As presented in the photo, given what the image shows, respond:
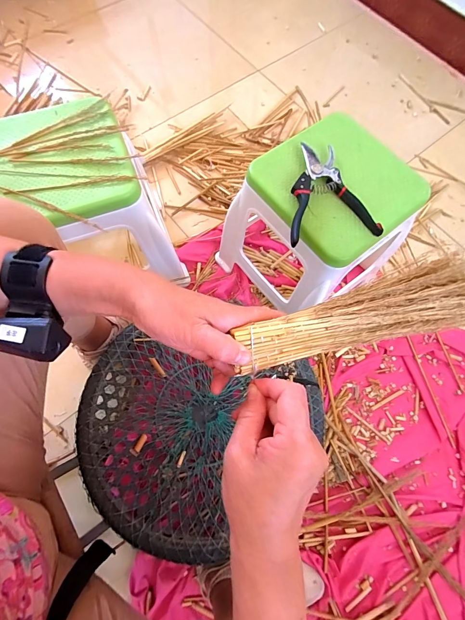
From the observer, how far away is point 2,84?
101.1cm

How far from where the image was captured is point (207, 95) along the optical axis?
101.9 cm

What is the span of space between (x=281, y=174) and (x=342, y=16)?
110.7cm

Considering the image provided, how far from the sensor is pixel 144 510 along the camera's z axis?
41.6 centimetres

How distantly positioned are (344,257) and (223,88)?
0.880m

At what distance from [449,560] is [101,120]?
1.066 meters

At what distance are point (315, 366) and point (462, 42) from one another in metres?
1.258

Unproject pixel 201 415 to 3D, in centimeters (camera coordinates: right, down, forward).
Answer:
(-4.8, 16.4, 47.2)

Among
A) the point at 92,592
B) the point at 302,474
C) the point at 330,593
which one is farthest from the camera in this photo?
the point at 330,593

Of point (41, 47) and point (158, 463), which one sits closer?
point (158, 463)

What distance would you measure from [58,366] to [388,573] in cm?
81.7

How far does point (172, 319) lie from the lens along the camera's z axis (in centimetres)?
23.4

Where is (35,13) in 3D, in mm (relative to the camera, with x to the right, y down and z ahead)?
(-714, -1078, 1107)

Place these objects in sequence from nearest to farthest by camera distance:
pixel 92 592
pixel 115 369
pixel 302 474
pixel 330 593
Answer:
pixel 302 474 < pixel 92 592 < pixel 115 369 < pixel 330 593

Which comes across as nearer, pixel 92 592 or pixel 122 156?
pixel 92 592

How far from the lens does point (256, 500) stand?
20.5 centimetres

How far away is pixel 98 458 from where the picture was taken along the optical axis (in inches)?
17.05

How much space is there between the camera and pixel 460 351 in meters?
0.752

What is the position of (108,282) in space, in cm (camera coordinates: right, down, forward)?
(-10.1, -2.2, 24.8)

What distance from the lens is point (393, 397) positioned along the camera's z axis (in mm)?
714

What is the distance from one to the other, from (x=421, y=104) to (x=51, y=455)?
1474 mm

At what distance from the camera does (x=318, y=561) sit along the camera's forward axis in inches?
23.05

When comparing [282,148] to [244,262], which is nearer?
[282,148]
